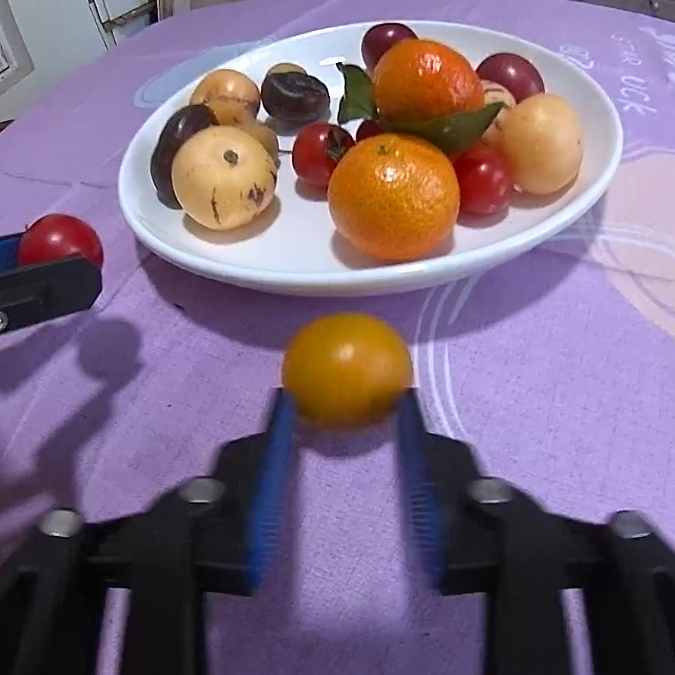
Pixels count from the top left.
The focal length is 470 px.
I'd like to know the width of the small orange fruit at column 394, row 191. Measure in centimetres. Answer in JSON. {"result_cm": 4.7}
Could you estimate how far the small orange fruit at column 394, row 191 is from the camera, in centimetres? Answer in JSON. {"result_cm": 15.2}
